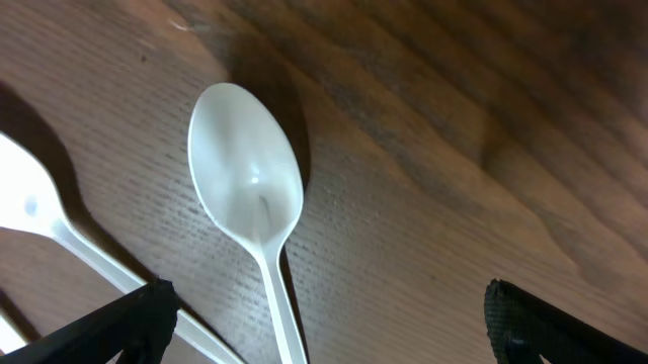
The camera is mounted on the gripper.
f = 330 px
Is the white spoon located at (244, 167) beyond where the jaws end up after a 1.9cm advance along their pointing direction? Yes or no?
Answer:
yes
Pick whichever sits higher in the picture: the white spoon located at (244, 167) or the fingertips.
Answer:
the white spoon located at (244, 167)
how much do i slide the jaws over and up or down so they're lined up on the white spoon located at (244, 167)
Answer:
left: 2.8cm, up: 2.6cm
